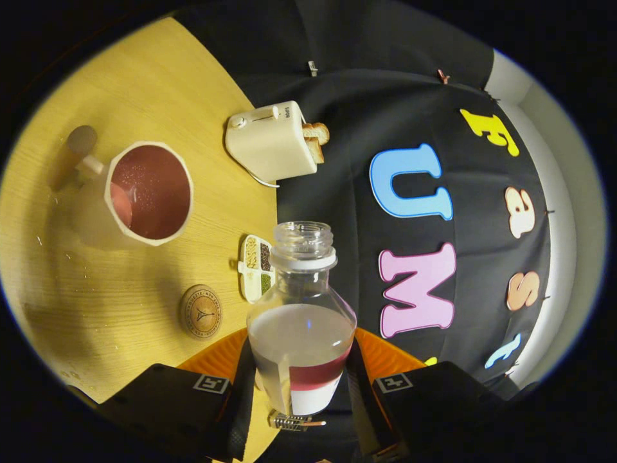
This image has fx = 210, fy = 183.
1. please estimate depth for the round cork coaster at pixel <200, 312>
23.9cm
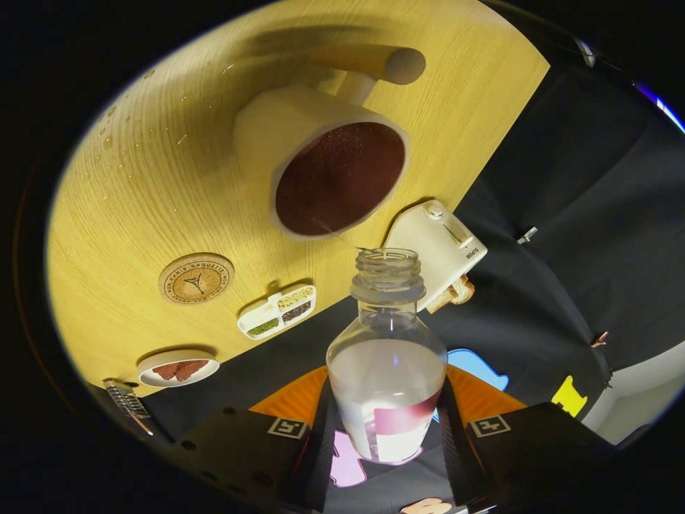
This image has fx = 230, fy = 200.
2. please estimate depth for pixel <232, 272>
26.2cm
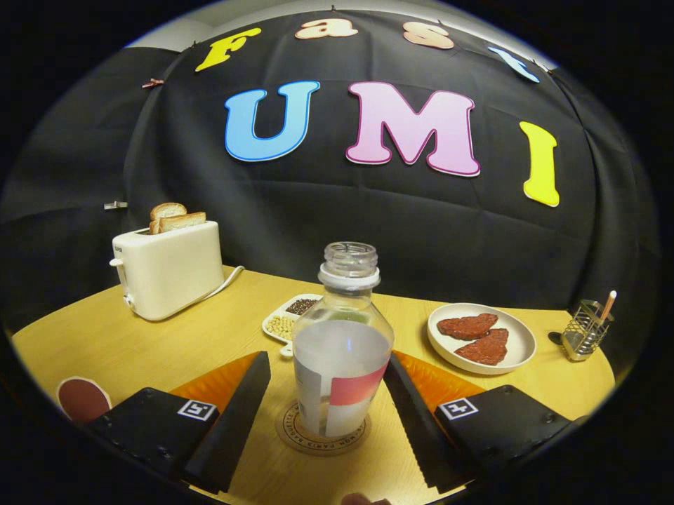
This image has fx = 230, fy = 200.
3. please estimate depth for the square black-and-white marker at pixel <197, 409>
5.7cm
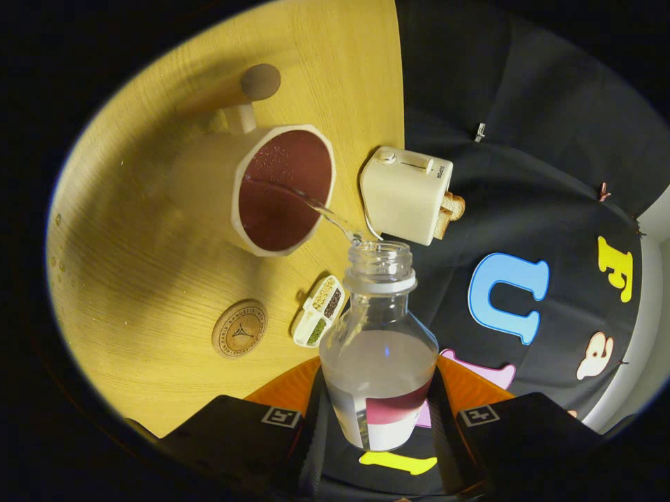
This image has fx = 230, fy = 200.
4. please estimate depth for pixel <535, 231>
59.4cm
